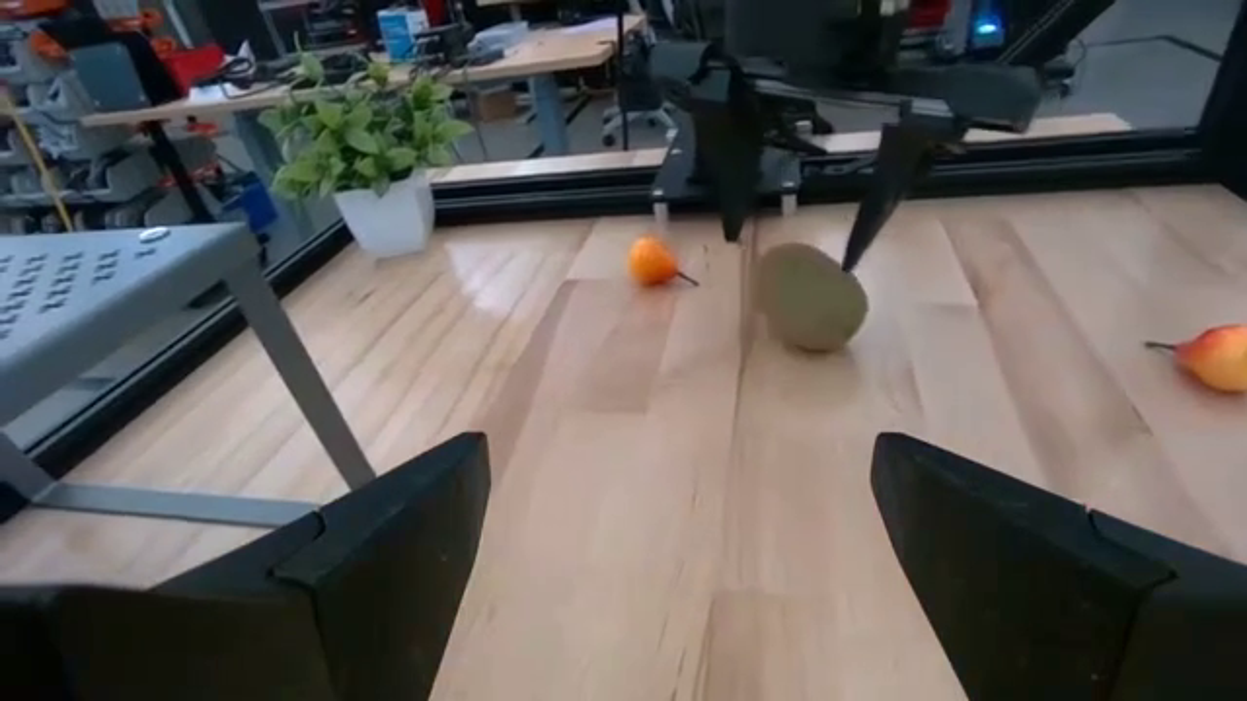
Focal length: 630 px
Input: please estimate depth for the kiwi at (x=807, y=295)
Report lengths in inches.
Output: 14.2 inches
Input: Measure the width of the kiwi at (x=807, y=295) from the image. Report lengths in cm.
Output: 6.5 centimetres
